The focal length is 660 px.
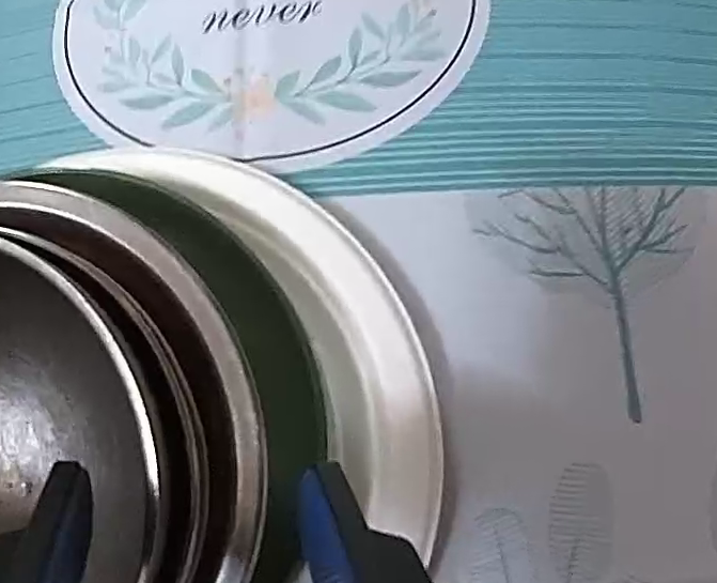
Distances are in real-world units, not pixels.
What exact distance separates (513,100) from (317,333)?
0.121 metres

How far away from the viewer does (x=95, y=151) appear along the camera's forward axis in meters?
0.246

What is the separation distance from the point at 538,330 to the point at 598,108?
0.311 feet

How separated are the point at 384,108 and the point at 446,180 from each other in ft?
0.125

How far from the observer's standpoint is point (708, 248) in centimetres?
22.0

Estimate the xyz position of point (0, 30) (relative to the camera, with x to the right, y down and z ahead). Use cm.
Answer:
(-17.4, -13.6, 27.6)

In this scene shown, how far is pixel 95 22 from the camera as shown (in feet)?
0.889

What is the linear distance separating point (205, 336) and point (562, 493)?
0.129 m

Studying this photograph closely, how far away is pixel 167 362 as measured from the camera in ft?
0.409

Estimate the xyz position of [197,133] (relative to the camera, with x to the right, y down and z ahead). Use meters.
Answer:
(-0.062, -0.062, 0.246)

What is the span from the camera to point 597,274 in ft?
0.719

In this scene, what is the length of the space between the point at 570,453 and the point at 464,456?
3.6 centimetres

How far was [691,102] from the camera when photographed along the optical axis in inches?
9.47

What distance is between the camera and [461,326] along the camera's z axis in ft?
0.707

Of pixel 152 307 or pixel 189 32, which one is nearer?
pixel 152 307

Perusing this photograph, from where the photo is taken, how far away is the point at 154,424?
0.381 ft

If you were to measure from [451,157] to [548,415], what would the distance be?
97 millimetres

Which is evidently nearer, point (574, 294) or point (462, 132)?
point (574, 294)

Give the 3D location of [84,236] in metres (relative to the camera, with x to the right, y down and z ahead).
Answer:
(-0.061, -0.013, 0.137)

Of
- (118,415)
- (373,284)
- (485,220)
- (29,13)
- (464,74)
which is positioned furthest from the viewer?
(29,13)

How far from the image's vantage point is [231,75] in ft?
0.833

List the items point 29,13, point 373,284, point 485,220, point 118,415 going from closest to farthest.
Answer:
point 118,415 → point 373,284 → point 485,220 → point 29,13

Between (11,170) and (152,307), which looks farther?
(11,170)
